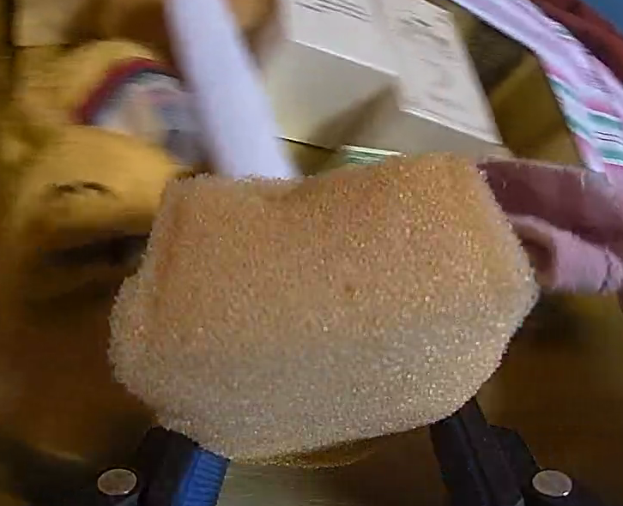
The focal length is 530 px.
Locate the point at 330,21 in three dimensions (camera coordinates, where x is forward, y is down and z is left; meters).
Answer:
(0.189, -0.089, -0.007)

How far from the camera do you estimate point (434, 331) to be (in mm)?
72

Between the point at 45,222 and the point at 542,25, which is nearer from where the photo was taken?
the point at 45,222

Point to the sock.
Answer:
[619, 235]

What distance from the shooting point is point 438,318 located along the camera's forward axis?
0.07 meters

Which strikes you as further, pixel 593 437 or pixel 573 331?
pixel 573 331

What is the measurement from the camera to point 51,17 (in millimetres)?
171

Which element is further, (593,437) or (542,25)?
(542,25)

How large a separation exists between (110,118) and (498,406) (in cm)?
18.9

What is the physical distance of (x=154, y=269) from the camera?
3.14 inches

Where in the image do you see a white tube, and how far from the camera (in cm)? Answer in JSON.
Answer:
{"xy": [223, 81], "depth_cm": 14.4}

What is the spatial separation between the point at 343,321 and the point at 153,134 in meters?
0.08

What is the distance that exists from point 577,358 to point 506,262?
17.1cm

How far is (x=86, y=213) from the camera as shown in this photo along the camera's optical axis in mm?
116

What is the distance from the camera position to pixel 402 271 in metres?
0.07

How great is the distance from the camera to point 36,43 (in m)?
0.18

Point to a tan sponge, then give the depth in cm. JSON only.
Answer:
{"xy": [326, 295], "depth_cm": 7.3}

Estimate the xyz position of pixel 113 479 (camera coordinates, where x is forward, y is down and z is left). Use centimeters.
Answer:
(7.7, 3.7, 3.3)

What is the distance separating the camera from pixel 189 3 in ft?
0.49

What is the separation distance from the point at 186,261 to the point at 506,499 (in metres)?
0.06
